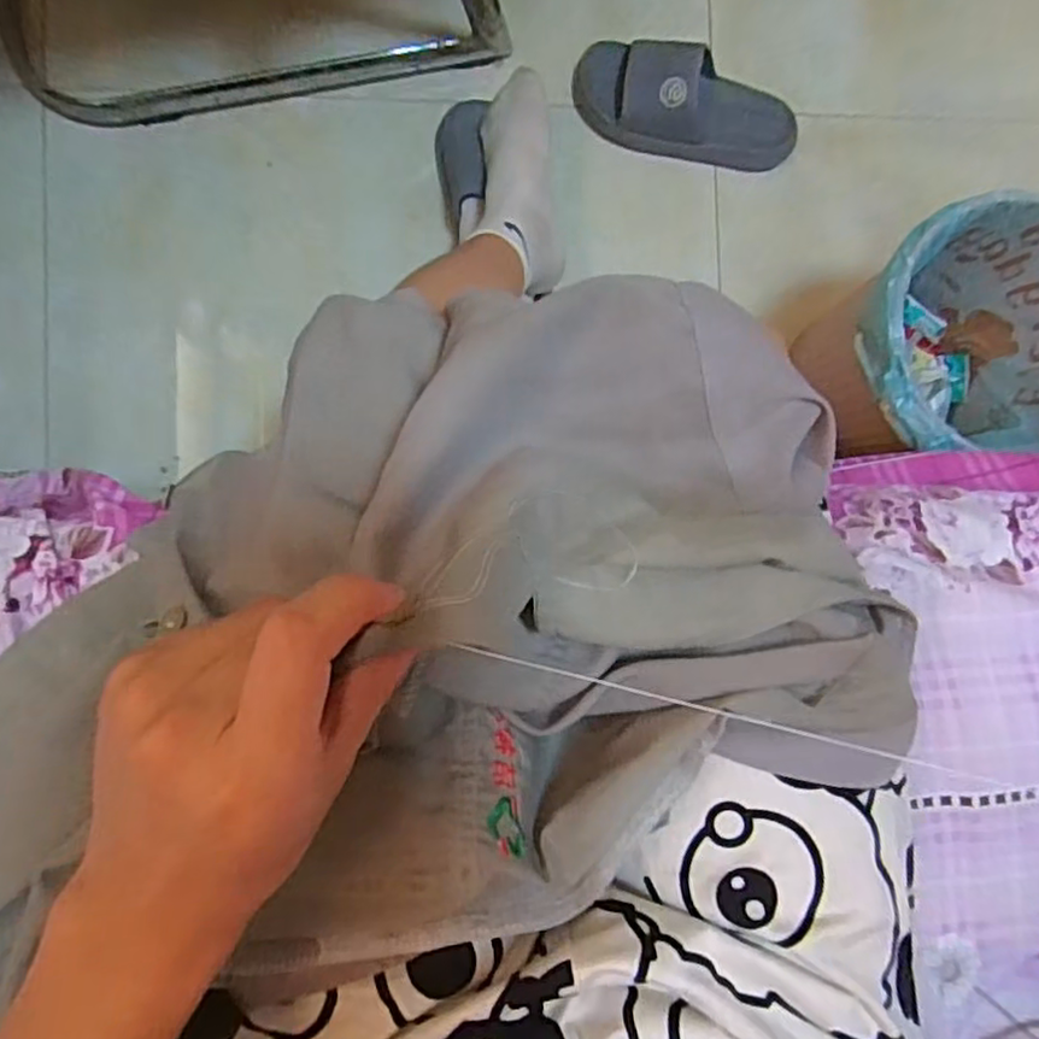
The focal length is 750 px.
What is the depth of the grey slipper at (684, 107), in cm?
89.4
